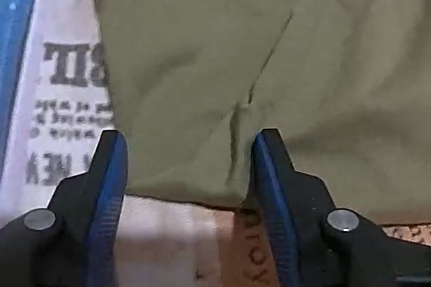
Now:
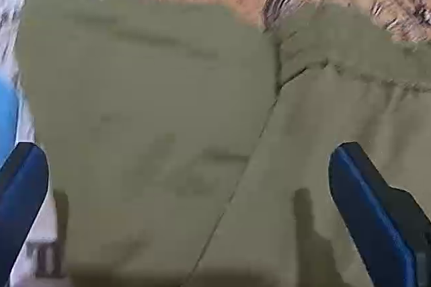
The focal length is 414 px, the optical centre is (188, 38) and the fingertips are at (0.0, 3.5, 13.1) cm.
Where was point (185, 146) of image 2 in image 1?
out of view
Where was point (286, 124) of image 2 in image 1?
out of view
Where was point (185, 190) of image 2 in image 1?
[240, 9]
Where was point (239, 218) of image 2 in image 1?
[299, 38]
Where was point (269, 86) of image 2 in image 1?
out of view
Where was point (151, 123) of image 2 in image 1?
out of view
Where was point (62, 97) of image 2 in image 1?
out of view
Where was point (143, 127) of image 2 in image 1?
out of view
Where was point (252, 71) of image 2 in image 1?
out of view
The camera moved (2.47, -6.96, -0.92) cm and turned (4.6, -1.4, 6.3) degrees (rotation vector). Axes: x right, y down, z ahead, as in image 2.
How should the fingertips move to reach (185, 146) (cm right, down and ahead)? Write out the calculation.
Same point in image 1: out of view, so can't triangulate
Depth by eye: about 18.4 cm
Right of the camera = (x - centre x) * depth / focal length = (185 - 188) * 18.4 / 414 = -0.1 cm
Down from the camera = (y - centre y) * depth / focal length = (146 - 38) * 18.4 / 414 = 4.8 cm
Offset = (right, down, depth) - fingertips = (-0.1, 4.8, 18.4) - (0.0, 3.5, 13.1) = (-0.1, 1.3, 5.3) cm
Between the fingers? no
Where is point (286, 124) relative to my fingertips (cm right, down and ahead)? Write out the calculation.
Same point in image 1: out of view, so can't triangulate
Depth by eye: about 18.7 cm
Right of the camera: about 4.6 cm
Down from the camera: about 4.0 cm
Offset = (right, down, depth) - fingertips = (4.6, 4.0, 18.7) - (0.0, 3.5, 13.1) = (4.6, 0.5, 5.6) cm
Between the fingers? no
